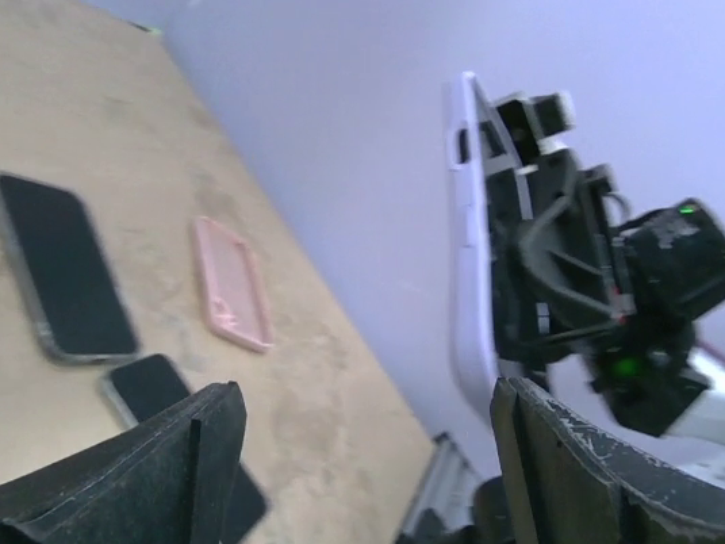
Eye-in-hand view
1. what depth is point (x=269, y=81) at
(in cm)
85.5 cm
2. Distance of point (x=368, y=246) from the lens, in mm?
832 mm
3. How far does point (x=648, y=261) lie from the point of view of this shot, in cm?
34.9 cm
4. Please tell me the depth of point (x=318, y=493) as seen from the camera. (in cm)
51.0 cm
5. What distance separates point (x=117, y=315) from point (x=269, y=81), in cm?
52.6 cm
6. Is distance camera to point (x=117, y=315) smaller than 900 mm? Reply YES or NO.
YES
